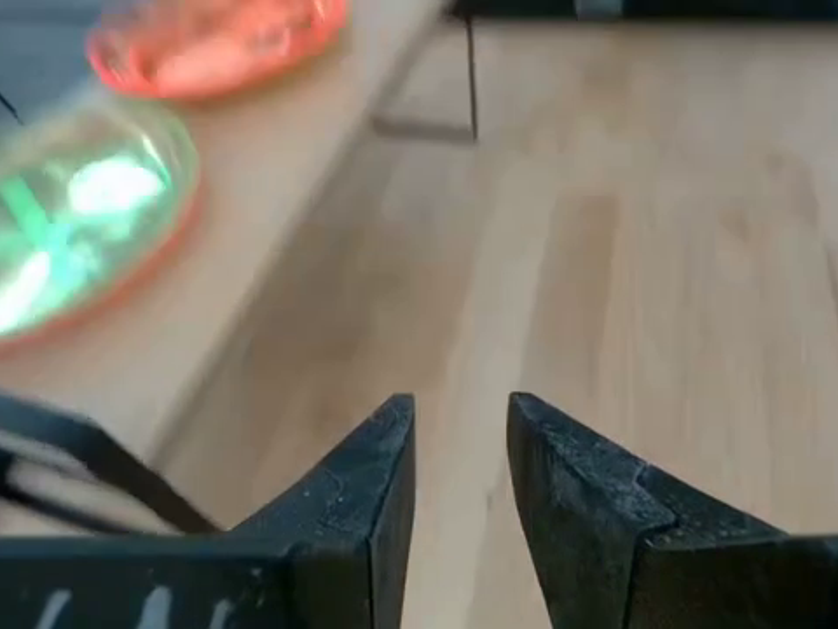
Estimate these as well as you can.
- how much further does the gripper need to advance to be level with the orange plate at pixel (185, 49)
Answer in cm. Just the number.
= 29.1
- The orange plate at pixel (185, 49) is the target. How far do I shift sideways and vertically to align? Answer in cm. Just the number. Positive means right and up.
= (-15.4, +9.5)
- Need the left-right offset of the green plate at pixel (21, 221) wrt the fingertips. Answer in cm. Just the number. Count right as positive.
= -20.2
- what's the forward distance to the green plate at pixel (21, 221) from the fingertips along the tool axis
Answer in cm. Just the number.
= 17.6
